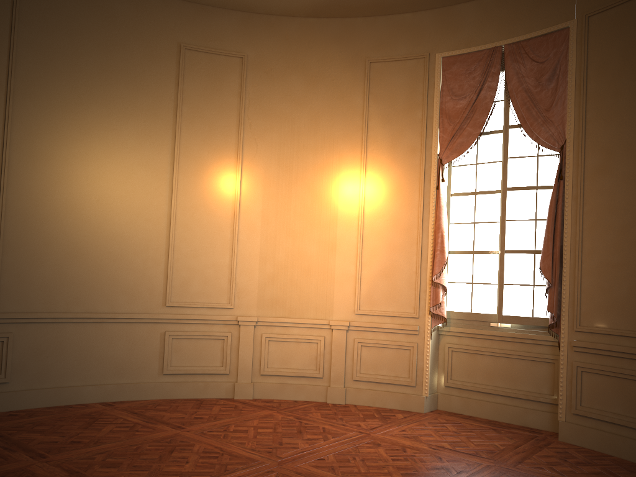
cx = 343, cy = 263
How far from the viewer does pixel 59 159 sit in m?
5.29

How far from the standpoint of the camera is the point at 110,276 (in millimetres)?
5570

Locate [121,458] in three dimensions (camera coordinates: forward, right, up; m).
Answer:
(3.83, -1.54, -1.35)

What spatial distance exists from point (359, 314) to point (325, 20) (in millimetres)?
3305

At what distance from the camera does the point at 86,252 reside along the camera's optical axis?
5442 millimetres

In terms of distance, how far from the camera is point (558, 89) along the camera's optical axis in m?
5.03

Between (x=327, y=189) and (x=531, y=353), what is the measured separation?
8.94ft

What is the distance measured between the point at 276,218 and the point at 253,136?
94 centimetres

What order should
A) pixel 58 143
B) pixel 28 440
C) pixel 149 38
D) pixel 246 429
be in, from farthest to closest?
1. pixel 149 38
2. pixel 58 143
3. pixel 246 429
4. pixel 28 440

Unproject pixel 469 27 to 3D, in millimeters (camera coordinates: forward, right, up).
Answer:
(5681, 1297, 2437)

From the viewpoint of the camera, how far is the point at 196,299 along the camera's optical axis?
5.92 m

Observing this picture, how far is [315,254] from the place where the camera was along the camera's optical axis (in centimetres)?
608

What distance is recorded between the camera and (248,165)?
240 inches

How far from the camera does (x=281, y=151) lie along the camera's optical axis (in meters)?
6.12

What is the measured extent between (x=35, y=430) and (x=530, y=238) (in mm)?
4651

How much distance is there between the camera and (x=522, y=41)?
5.36 metres

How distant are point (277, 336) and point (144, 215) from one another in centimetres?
190

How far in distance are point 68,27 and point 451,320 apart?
4.82m

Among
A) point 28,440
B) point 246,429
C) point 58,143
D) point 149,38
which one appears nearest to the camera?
point 28,440

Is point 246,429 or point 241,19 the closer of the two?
point 246,429

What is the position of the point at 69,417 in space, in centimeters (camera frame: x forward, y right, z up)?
(487, -242, -136)

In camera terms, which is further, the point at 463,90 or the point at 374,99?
the point at 374,99

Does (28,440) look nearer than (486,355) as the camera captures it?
Yes
